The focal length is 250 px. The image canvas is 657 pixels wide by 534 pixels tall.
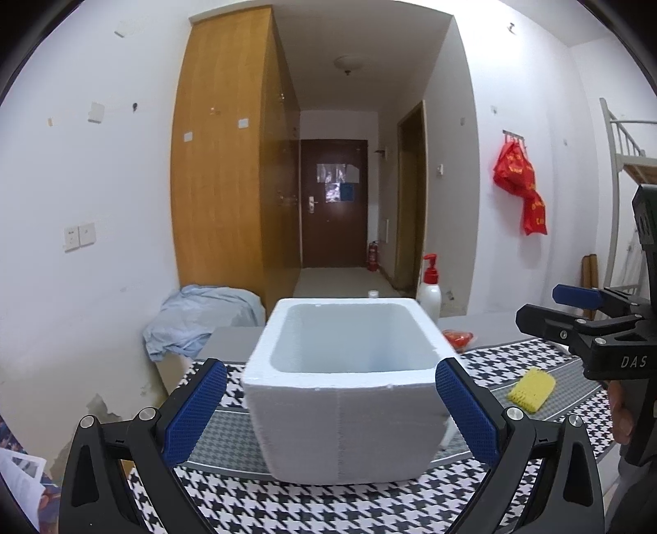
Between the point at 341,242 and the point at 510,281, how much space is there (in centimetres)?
281.7

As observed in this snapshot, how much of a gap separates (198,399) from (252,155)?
1.433 metres

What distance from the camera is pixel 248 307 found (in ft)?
4.360

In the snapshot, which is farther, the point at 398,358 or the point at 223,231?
the point at 223,231

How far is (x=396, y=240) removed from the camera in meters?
2.931

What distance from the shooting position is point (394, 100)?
245.8 centimetres

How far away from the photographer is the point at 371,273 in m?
3.745

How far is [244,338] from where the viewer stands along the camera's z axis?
544 mm

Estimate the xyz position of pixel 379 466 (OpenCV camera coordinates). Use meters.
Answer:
(0.050, 0.182, 0.204)

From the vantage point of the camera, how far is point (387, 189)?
321.2 centimetres

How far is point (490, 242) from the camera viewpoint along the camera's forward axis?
1315mm

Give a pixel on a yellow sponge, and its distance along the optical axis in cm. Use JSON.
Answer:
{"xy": [532, 390], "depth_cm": 29.9}

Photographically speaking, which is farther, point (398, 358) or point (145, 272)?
point (145, 272)

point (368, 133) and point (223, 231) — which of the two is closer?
point (223, 231)

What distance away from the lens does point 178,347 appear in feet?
3.254

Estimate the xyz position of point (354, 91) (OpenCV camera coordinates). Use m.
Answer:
(0.312, -2.503, 2.555)

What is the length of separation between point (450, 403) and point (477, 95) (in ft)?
5.717

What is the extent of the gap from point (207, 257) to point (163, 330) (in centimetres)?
54.6
